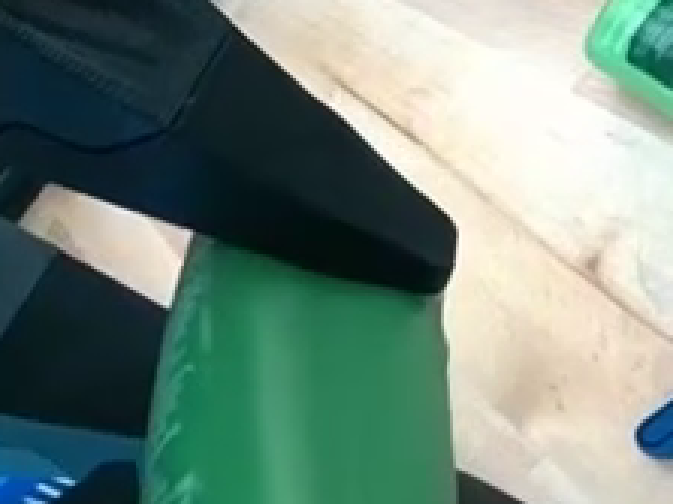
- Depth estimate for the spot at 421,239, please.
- Around 0.113 metres
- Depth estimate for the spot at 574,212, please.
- Around 0.305 metres
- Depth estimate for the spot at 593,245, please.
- Around 0.296 metres
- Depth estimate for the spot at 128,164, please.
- Around 0.108 metres
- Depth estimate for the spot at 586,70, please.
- Around 0.326 metres
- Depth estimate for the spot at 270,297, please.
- Around 0.104 metres
